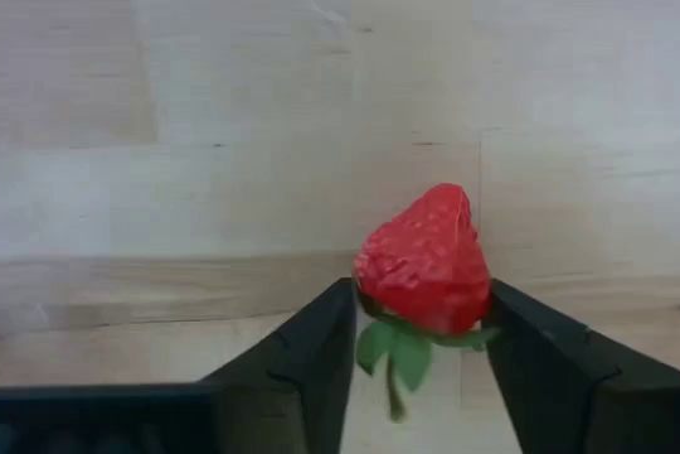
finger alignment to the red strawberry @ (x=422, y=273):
3 mm to the left, 13 mm up.
